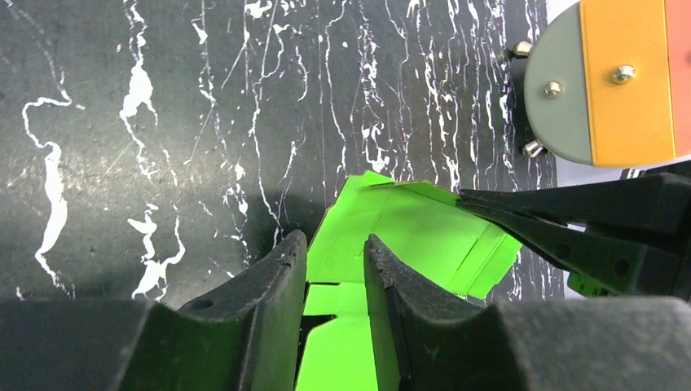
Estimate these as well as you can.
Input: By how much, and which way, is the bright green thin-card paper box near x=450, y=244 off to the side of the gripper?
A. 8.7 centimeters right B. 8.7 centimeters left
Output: A. 8.7 centimeters right
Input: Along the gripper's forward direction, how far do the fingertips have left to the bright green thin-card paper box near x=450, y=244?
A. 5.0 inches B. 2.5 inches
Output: B. 2.5 inches
